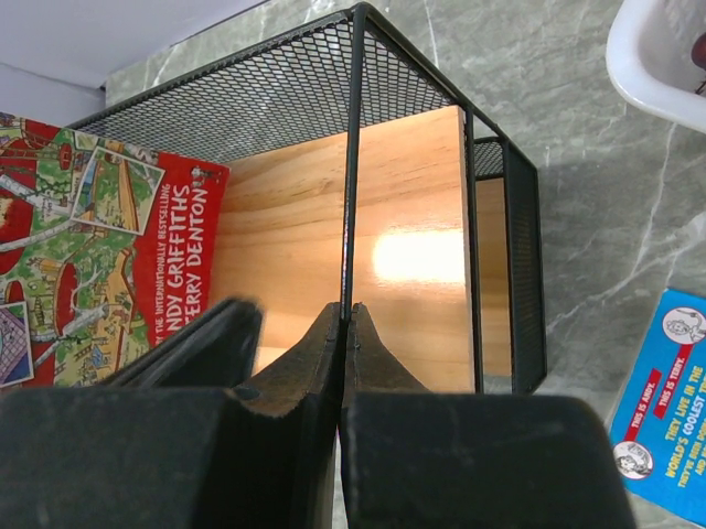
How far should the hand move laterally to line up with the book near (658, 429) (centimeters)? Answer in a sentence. The side-to-side move that centers the gripper on the book near (658, 429) is 19.1 cm right.
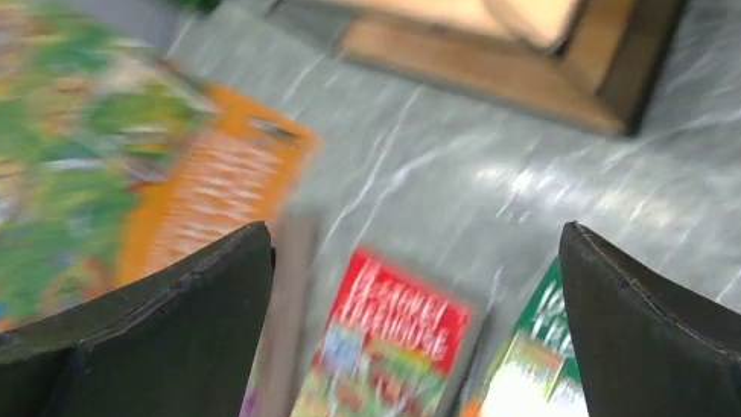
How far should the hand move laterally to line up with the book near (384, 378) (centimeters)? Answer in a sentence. The side-to-side move that centers the gripper on the book near (384, 378) is 3.5 cm left.
